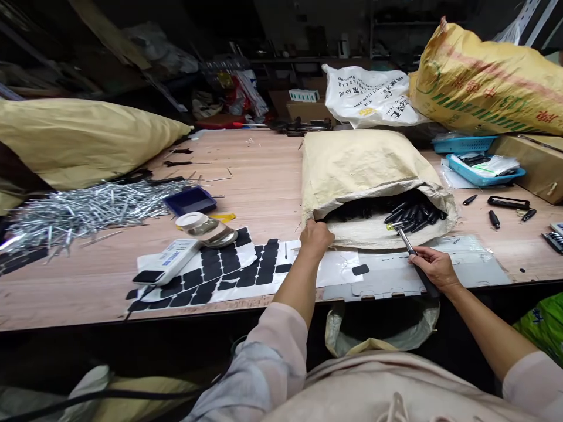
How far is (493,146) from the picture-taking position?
44.5cm

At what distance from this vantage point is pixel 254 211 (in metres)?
0.70

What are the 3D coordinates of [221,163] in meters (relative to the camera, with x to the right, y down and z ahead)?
(-0.236, -0.277, 1.009)

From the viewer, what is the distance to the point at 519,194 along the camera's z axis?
1.205 ft

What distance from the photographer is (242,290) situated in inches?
19.82

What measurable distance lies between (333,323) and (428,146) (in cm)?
93.4

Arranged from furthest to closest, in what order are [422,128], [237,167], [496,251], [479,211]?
1. [237,167]
2. [422,128]
3. [479,211]
4. [496,251]

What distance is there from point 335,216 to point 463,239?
0.38 meters

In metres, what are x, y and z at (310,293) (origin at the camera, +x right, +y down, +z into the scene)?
(0.048, 0.196, 0.346)

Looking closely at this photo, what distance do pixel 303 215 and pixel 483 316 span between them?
492 millimetres

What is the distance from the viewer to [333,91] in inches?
35.42

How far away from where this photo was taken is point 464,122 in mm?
449

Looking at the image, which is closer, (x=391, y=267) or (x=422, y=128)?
(x=391, y=267)

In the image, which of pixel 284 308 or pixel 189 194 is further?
pixel 189 194

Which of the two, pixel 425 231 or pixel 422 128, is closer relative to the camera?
pixel 425 231

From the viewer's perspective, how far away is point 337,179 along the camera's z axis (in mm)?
546

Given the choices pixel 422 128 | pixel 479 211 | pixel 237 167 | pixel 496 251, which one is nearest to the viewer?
pixel 496 251

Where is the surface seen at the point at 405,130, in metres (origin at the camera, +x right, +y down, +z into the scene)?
(0.520, -0.496, 0.711)

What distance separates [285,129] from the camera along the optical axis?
1.10 m

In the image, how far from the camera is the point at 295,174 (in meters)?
0.80

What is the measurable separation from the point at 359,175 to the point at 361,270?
14.35 inches

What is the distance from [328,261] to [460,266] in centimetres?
32.5

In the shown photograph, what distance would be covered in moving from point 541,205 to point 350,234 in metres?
0.64
